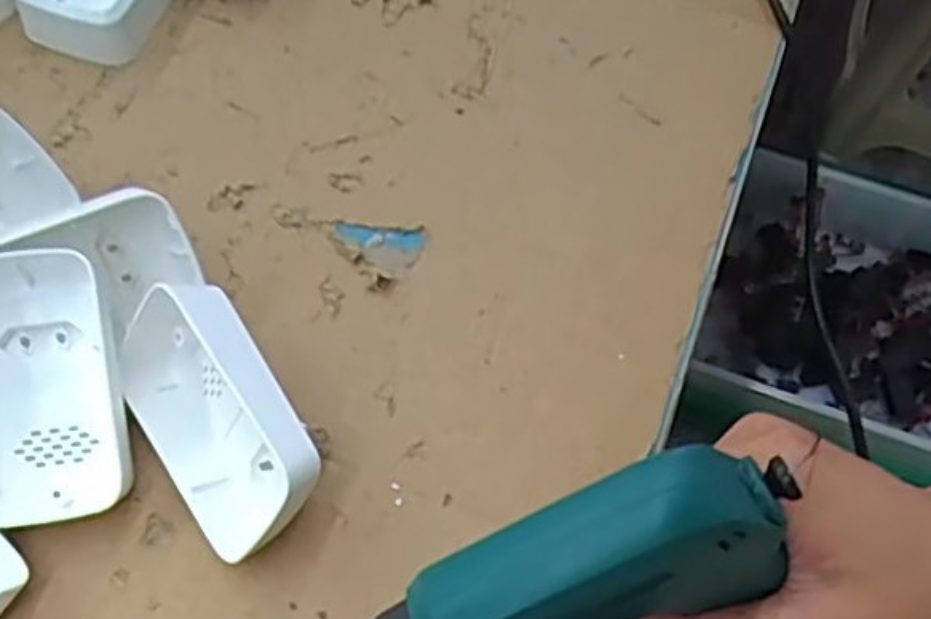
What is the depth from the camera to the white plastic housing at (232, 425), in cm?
33.8
